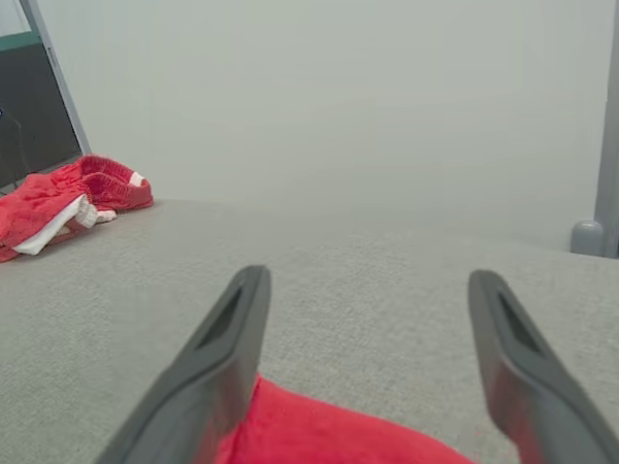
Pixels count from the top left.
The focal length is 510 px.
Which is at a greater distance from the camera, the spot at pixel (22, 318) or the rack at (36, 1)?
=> rack at (36, 1)
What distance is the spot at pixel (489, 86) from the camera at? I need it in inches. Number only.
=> 24.9
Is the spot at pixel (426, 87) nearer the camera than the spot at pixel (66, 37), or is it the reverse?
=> spot at pixel (426, 87)
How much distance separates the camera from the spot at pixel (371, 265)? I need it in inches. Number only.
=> 14.9
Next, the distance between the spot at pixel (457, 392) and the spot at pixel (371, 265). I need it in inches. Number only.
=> 6.0
